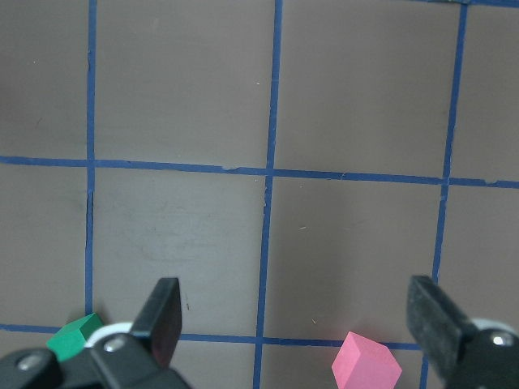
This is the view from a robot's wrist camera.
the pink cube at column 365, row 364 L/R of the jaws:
right
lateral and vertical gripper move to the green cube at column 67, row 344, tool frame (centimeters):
26.4 left, then 20.9 down
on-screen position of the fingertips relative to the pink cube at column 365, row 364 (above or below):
above
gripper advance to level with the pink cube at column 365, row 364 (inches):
10.8
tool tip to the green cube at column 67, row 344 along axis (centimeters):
26.7
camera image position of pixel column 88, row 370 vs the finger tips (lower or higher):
lower
